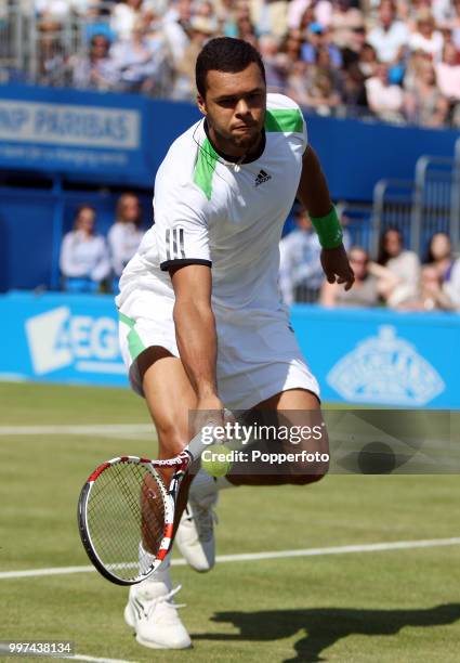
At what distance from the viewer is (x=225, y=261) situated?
6.49 metres

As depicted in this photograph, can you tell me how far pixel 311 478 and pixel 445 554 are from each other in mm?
2639

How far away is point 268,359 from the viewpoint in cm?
675

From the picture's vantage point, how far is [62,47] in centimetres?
2295

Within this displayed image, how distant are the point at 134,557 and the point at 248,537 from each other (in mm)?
3346

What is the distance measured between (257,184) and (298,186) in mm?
476

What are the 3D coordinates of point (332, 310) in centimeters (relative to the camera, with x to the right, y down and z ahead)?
(121, -25, 1844)

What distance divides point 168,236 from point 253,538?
361 centimetres

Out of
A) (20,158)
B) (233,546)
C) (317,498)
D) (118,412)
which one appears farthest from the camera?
(20,158)

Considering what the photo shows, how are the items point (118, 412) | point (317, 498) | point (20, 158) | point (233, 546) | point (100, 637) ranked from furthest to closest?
point (20, 158) → point (118, 412) → point (317, 498) → point (233, 546) → point (100, 637)

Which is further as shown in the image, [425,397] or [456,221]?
[456,221]

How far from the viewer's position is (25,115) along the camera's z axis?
75.2ft

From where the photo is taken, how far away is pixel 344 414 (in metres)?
6.61

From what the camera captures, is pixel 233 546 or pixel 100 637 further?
pixel 233 546

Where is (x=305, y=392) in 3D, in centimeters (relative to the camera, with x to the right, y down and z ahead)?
(32, 26, 666)

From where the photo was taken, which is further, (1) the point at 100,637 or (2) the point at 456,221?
(2) the point at 456,221

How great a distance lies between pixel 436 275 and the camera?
19531mm

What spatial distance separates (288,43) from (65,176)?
398cm

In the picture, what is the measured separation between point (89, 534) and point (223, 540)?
13.2 feet

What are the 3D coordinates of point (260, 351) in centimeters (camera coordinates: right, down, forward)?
(13, 9, 677)

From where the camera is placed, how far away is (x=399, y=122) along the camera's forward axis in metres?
25.3

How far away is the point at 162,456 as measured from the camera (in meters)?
6.31

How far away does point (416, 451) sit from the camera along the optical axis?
6.65 m
